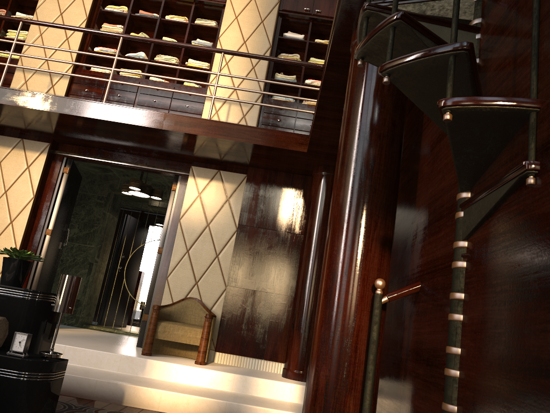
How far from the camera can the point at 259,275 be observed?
4.59 meters

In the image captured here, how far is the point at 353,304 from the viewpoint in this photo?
200 cm

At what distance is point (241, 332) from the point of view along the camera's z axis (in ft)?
14.6

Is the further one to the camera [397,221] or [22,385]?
[397,221]

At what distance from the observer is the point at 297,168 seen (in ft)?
15.3

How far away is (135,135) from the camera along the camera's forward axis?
4520 mm

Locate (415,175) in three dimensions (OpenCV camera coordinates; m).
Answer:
(0.68, -0.15, 2.29)

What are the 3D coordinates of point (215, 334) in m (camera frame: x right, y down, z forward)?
(-0.57, 1.21, 4.54)

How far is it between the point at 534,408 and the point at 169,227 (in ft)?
13.9

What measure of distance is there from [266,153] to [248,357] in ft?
6.23

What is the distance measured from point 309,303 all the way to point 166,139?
6.56ft

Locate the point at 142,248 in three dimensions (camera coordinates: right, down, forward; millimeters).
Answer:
(-1857, 582, 6655)

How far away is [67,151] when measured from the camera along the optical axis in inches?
201

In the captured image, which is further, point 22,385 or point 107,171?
point 107,171

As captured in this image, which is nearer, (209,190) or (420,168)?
(420,168)

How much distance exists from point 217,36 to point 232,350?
3.45 metres

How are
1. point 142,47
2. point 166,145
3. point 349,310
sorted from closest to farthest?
point 349,310 < point 166,145 < point 142,47

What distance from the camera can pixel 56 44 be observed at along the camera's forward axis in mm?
5257

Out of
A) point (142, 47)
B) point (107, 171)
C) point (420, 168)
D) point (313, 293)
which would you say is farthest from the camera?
point (107, 171)

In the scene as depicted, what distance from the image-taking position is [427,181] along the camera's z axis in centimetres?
208

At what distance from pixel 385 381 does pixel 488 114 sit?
4.73ft

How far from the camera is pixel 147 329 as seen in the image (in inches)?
161

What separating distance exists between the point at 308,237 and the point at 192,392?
1.67m
